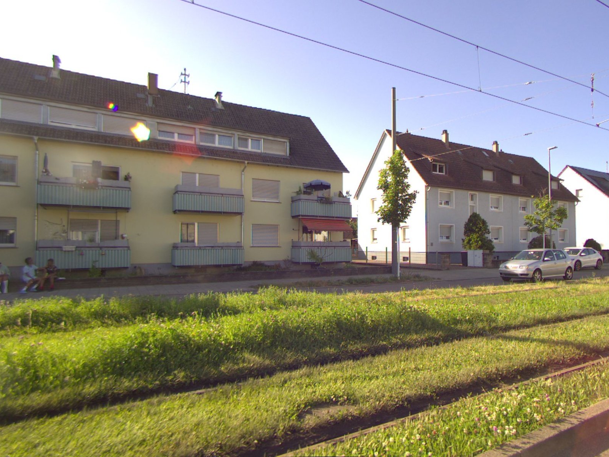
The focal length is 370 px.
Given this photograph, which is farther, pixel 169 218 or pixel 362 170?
pixel 362 170

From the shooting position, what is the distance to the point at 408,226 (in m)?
31.4

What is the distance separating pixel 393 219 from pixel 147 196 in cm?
1319

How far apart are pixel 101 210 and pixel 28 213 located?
2.94 metres

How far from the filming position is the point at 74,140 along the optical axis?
19.4 meters

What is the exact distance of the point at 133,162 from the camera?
2058 cm

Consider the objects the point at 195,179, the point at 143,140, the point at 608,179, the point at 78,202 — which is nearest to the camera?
the point at 78,202

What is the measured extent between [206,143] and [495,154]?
106 feet

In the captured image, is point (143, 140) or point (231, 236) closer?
point (143, 140)

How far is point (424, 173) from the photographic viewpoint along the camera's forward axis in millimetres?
30299

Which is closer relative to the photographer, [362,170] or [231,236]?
[231,236]

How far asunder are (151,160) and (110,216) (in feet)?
11.5

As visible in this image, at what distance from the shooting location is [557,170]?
158ft

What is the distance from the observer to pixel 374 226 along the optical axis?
35907 millimetres

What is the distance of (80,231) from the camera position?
1960 centimetres

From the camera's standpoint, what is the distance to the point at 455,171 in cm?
3284

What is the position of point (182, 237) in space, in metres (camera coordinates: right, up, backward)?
(-6.89, -0.48, -21.74)

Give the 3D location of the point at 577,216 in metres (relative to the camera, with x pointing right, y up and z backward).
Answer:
(35.07, 1.54, -45.89)

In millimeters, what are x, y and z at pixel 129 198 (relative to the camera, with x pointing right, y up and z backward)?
(-9147, 1477, -20351)

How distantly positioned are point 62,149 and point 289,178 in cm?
1213

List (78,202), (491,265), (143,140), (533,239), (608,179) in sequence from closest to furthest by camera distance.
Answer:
(78,202)
(143,140)
(491,265)
(533,239)
(608,179)

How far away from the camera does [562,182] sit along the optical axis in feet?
157

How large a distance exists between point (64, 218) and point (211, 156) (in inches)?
313
